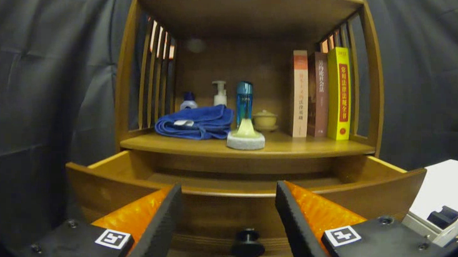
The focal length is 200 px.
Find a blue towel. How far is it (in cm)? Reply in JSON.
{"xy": [205, 121], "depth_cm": 52.1}
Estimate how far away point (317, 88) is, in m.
0.562
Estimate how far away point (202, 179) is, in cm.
50.8
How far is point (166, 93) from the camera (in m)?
0.688
